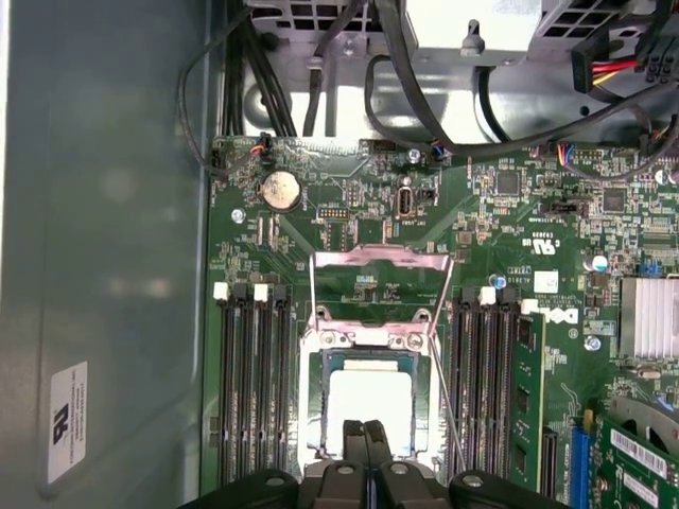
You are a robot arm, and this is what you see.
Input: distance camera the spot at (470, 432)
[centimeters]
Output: 22.4 cm
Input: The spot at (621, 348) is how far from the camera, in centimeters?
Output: 22.3 cm
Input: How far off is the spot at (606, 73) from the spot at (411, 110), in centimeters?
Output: 9.6 cm
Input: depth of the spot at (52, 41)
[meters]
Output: 0.111 m
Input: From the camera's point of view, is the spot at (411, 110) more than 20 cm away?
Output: Yes
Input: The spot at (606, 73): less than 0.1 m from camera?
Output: No
